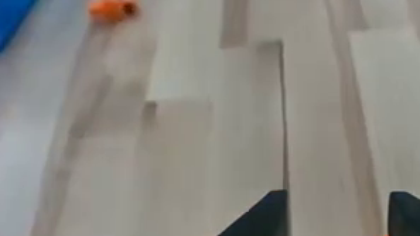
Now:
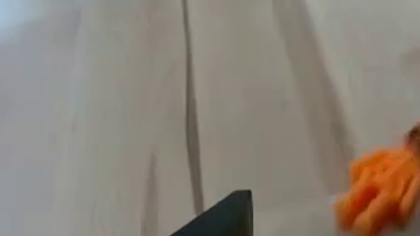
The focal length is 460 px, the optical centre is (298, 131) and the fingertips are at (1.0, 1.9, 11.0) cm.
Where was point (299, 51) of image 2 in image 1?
[357, 154]
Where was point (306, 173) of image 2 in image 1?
out of view
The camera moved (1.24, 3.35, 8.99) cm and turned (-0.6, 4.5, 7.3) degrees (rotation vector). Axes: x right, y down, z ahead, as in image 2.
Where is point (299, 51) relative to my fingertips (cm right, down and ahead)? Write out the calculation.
Same point in image 1: (357, 154)
Lens distortion: small
Without the rotation = (357, 154) rotated by (0.6, -4.5, -7.3) degrees = (323, 144)
Parallax in y = 144 - 51 = 93 px
Pixels from centre = 144 - 131 = 13 px
Depth = (focal length * move down - pixels from centre * move ahead) / parallax = (460 * 3.35 - 13 * 8.99) / 93 = (1541 - 116.87) / 93 = 1424.13 / 93 = 15.3 cm
Right of the camera = (x - centre x) * depth / focal length = (299 - 298) * 15.3 / 460 = 0.0 cm
Down from the camera = (y - centre y) * depth / focal length = (51 - 131) * 15.3 / 460 = -2.7 cm
Offset = (right, down, depth) - fingertips = (0.0, -2.7, 15.3) - (1.0, 1.9, 11.0) = (-1.0, -4.6, 4.3) cm
Between the fingers? no
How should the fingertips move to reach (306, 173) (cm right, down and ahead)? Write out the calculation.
Same point in image 1: out of view, so can't triangulate
Depth ~ 12.5 cm
Right of the camera = (x - centre x) * depth / focal length = (306 - 298) * 12.5 / 460 = 0.2 cm
Down from the camera = (y - centre y) * depth / focal length = (173 - 131) * 12.5 / 460 = 1.1 cm
Offset = (right, down, depth) - fingertips = (0.2, 1.1, 12.5) - (1.0, 1.9, 11.0) = (-0.8, -0.8, 1.5) cm
Between the fingers? no
